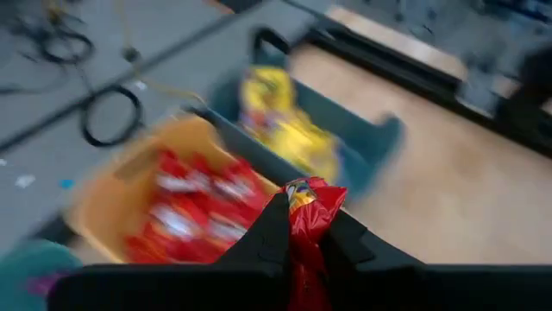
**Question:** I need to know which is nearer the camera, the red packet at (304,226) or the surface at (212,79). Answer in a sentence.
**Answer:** When the red packet at (304,226) and the surface at (212,79) are compared by distance to the camera, the closer is the red packet at (304,226).

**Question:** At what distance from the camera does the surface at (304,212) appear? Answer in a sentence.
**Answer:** The distance between the camera and the surface at (304,212) comes out to 84 mm.

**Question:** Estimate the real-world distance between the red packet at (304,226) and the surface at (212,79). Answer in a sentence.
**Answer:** In the real scene, the red packet at (304,226) and the surface at (212,79) are separated by 1764 mm, point to point.

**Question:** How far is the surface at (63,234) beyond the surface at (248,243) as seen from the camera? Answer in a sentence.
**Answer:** How much farther the surface at (63,234) is than the surface at (248,243) from the camera: 202 mm.

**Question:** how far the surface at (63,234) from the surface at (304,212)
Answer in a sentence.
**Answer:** The segment joining the surface at (63,234) and the surface at (304,212) has a length of 291 mm.

